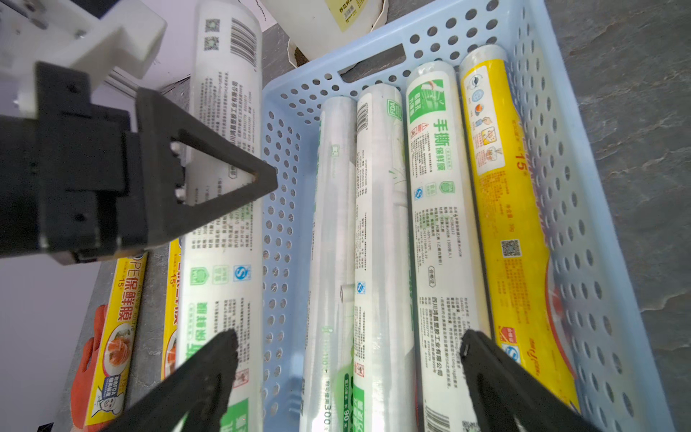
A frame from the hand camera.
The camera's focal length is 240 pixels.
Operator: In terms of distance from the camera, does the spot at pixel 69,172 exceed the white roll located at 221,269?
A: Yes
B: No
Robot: B
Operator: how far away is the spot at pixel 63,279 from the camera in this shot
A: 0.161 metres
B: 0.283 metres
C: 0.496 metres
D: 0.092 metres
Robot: C
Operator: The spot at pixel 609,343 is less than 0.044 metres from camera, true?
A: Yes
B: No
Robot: B
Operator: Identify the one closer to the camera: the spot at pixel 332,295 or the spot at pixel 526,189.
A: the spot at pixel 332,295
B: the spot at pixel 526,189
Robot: B
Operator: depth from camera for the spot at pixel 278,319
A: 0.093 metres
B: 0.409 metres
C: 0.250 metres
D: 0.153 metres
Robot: C
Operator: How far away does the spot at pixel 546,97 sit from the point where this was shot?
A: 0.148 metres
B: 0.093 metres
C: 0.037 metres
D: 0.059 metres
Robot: A
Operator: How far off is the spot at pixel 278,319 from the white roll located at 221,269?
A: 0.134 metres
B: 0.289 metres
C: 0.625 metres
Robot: A
